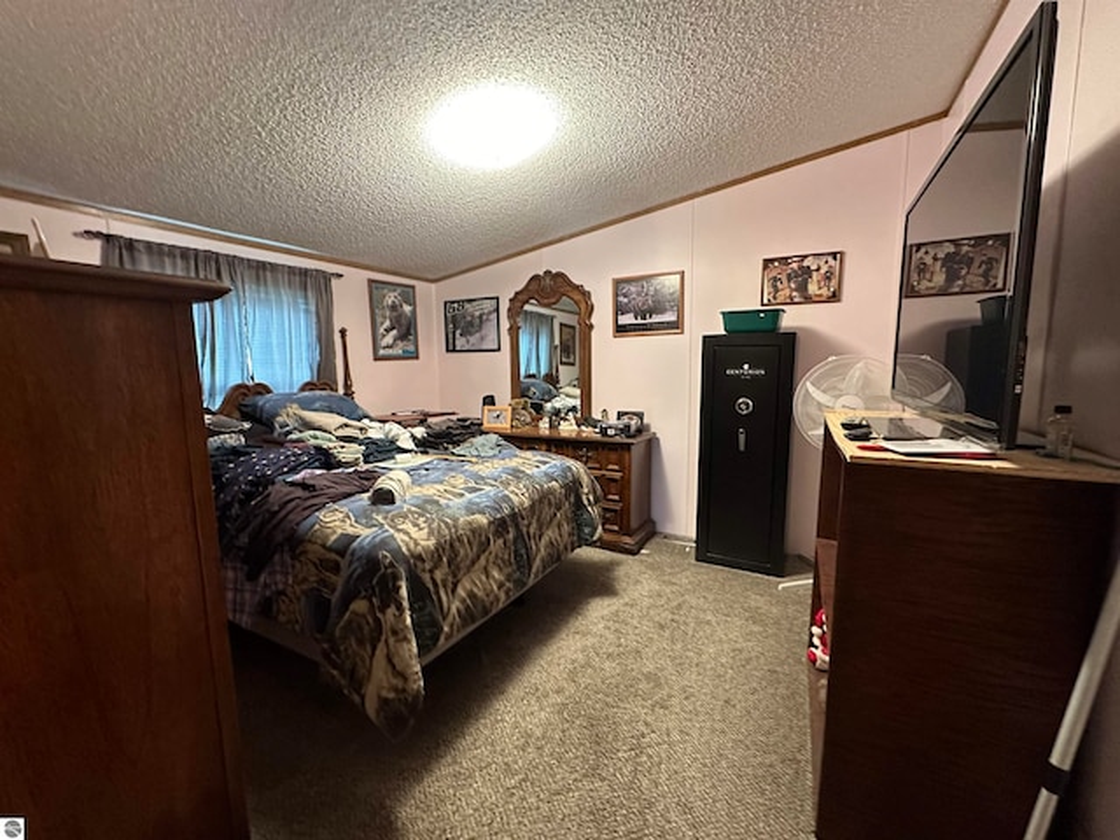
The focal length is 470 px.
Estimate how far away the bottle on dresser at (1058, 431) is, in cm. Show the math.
Opposite edges: (1061, 404), (1058, 457)
Physical size ≈ 12.1 cm
Size in the image = √((1061 - 1058)² + (457 - 404)²) = 53 px
Depth = focal length · physical size / size in the image = 470 · 12.1 / 53 = 107.3 cm
